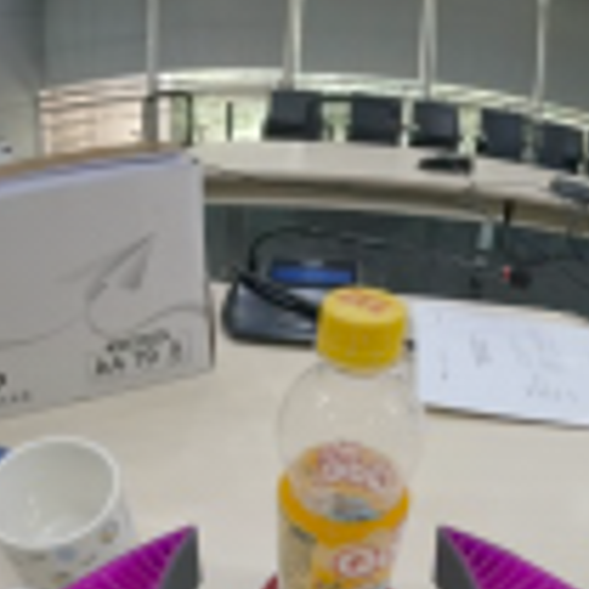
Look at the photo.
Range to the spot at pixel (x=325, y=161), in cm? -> 189.0 cm
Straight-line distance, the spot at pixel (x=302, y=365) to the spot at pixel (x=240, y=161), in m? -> 1.479 m
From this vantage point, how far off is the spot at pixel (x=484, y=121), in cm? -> 446.2 cm
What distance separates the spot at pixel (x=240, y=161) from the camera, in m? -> 1.872 m
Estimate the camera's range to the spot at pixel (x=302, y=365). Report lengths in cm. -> 53.6 cm
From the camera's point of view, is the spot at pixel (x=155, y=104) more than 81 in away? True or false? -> true
